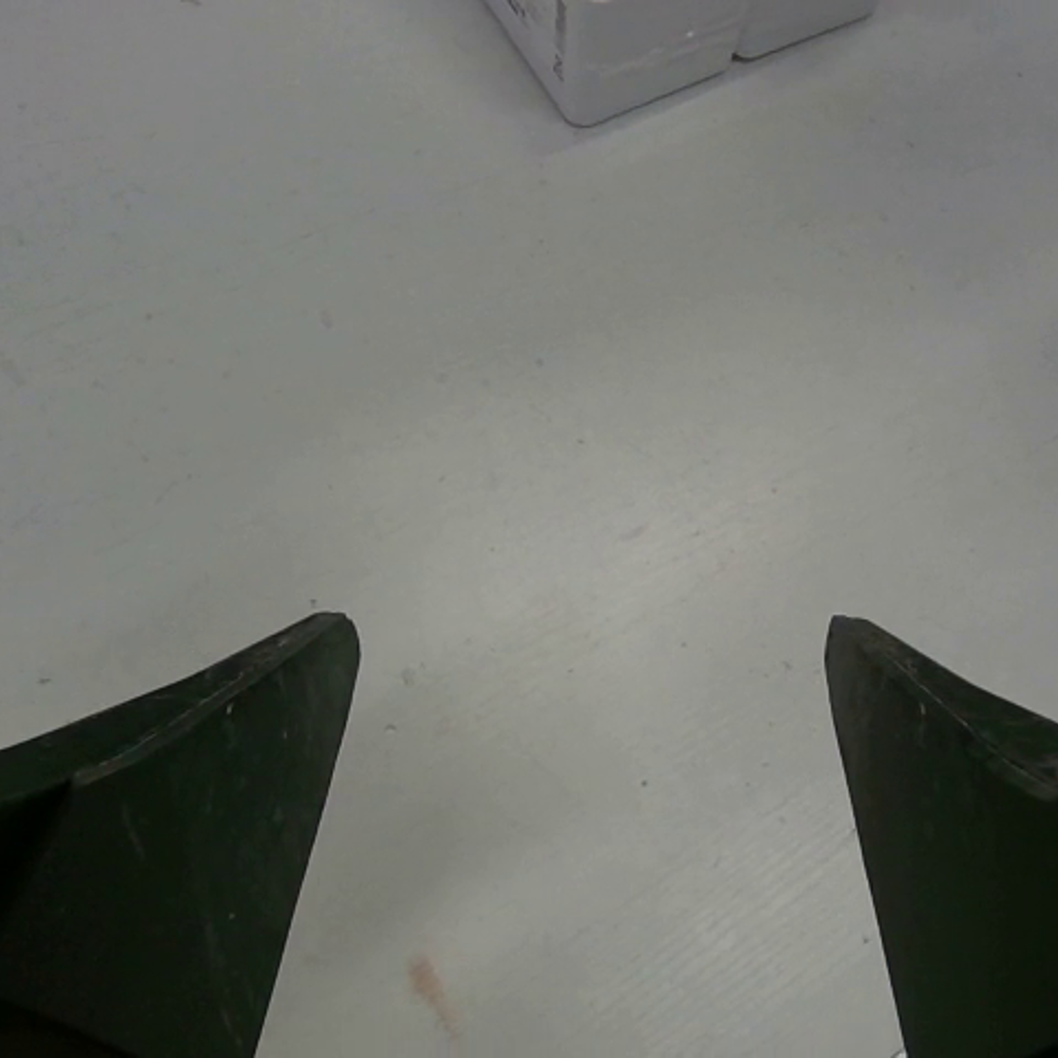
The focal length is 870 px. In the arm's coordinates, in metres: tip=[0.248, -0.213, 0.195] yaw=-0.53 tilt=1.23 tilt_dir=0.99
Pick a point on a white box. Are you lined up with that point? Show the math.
White box: pixel (607, 56)
Going straight down, the gripper lands at: (535, 747)
Gap right in the image ≈ 0.015 m
Gap up in the image ≈ 0.277 m
Image right, in the arm's axes = (cos(yaw), sin(yaw)) = (cos(-0.53), sin(-0.53)) = (0.863, -0.506)
Image up, in the arm's axes = (-sin(yaw), cos(yaw)) = (0.506, 0.863)
Move = gap right * image right + gap up * image up = 0.015 * (0.863, -0.506) + 0.277 * (0.506, 0.863) = (0.153, 0.231) m
New position = tip + move = (0.248, -0.213) + (0.153, 0.231) = (0.401, 0.018) m
Length of the move = sqrt(0.153^2 + 0.231^2) = 0.277 m
Lined up (within 0.02 m)? 0.277 >= 0.02, so no
